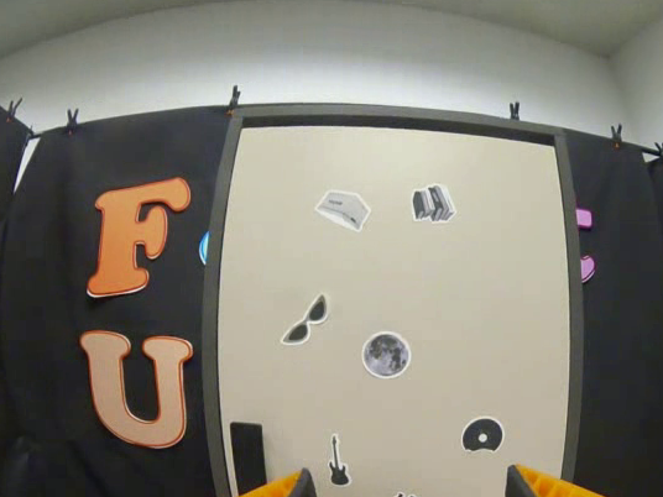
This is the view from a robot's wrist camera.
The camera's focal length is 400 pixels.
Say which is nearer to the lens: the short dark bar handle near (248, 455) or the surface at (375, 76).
the short dark bar handle near (248, 455)
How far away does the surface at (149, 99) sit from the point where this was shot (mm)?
1359 millimeters
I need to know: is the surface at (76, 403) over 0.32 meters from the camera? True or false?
true
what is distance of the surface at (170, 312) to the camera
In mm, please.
824 millimeters
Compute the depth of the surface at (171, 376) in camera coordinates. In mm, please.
778 millimeters
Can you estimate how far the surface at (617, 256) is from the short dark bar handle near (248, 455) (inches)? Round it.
42 inches
